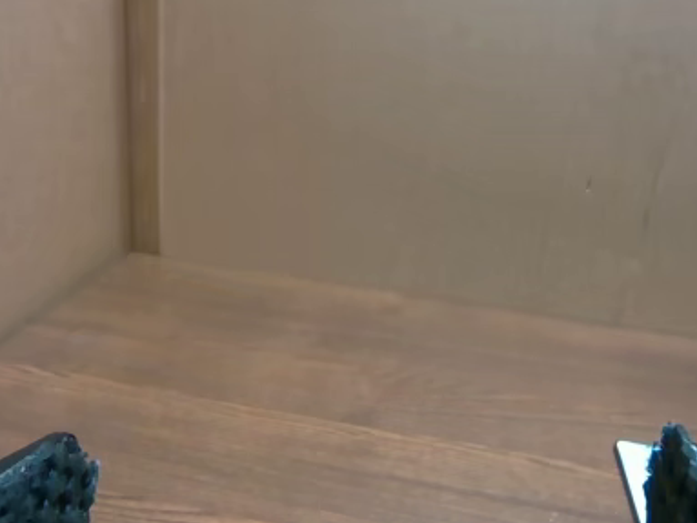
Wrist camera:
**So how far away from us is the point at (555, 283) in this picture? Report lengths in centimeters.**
Around 97.7 centimeters.

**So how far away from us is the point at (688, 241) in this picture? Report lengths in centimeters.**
Around 91.2 centimeters.

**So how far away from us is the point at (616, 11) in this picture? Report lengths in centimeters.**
Around 82.3 centimeters.

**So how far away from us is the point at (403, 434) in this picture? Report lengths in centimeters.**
Around 68.0 centimeters.

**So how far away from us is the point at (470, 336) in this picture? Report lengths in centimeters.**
Around 90.7 centimeters.

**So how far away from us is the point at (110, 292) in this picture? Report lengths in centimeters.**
Around 94.4 centimeters.

